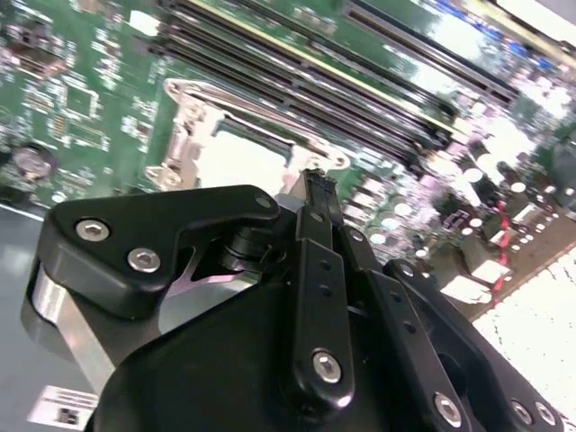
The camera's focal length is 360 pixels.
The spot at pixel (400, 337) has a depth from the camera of 8 centimetres.
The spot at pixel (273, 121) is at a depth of 18 centimetres.
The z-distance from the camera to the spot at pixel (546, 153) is 19 centimetres.
